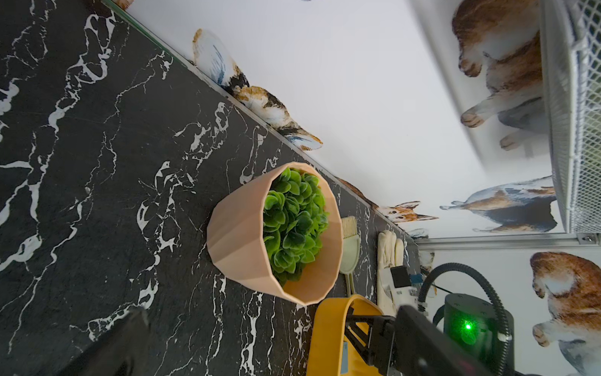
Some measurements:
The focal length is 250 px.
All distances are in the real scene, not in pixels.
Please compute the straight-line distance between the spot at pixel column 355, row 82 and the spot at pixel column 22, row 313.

Best guess: 41.7 cm.

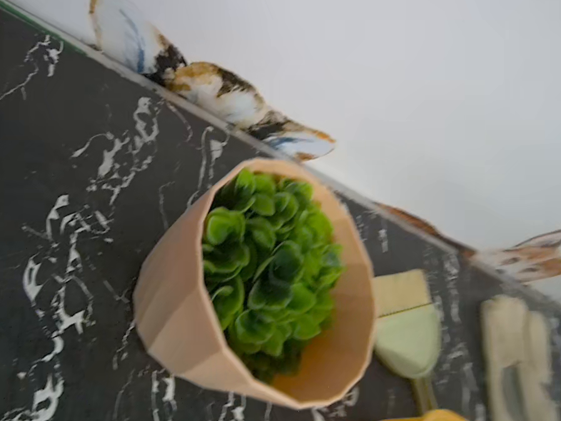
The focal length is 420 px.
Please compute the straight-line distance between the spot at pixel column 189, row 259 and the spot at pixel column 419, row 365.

Best guess: 36.2 cm.

